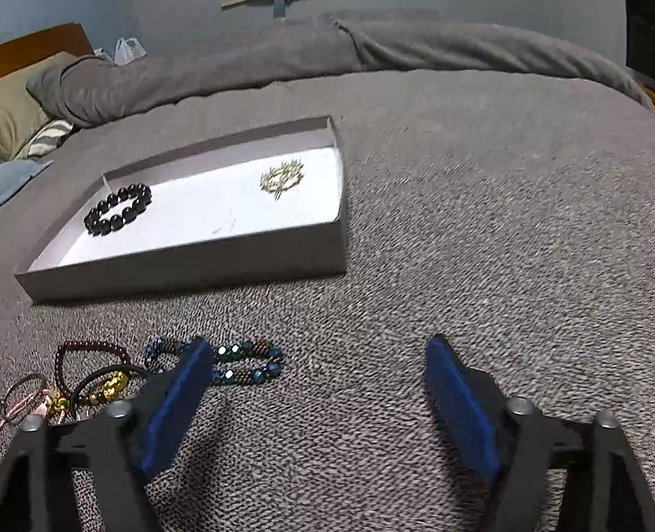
I'd like the distance from the camera to point (169,317).
A. 7 inches
B. 11 inches
-> A. 7 inches
Give me the range from the camera to point (291,305).
A. 15 inches
B. 33 inches
C. 3 inches
D. 7 inches
-> D. 7 inches
Which is nearest the camera out of point (157,120) and point (585,349)?
A. point (157,120)
B. point (585,349)
-> B. point (585,349)
What distance is point (86,372) from the camera at?
A. 62 inches
B. 6 inches
C. 13 inches
D. 28 inches
-> B. 6 inches
How far is point (165,232) from me, looking through this camera?
A. 7 inches
B. 10 inches
-> B. 10 inches
If I'm looking through this camera, how far away is point (189,86)?
A. 28 inches
B. 15 inches
C. 52 inches
D. 98 inches
-> A. 28 inches
